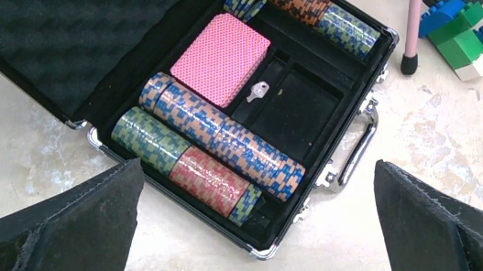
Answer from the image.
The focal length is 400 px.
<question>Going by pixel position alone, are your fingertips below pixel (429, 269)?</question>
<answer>No.</answer>
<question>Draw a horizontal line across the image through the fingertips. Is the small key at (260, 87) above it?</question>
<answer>Yes.</answer>
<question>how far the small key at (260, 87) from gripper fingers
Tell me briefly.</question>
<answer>297 mm.</answer>
